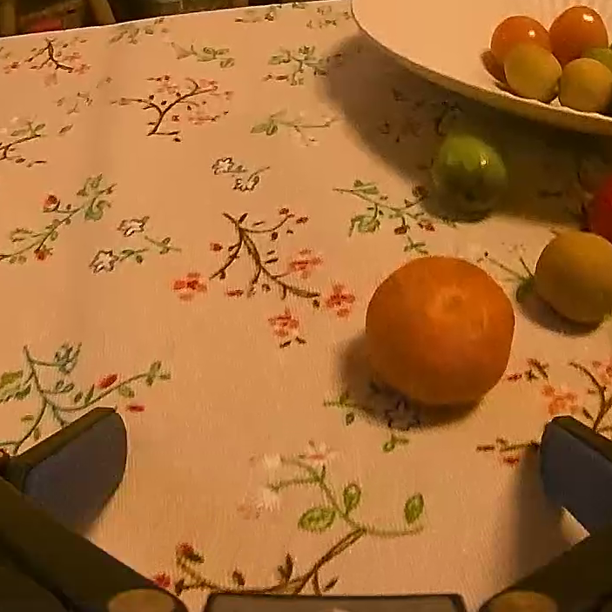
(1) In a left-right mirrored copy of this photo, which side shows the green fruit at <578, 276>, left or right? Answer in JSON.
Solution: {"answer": "left"}
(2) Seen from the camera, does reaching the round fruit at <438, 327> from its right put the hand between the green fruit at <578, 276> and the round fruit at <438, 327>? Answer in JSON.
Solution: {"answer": "yes"}
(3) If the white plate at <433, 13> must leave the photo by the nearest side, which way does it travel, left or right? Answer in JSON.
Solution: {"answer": "right"}
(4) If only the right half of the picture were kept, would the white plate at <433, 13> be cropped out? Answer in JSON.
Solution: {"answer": "no"}
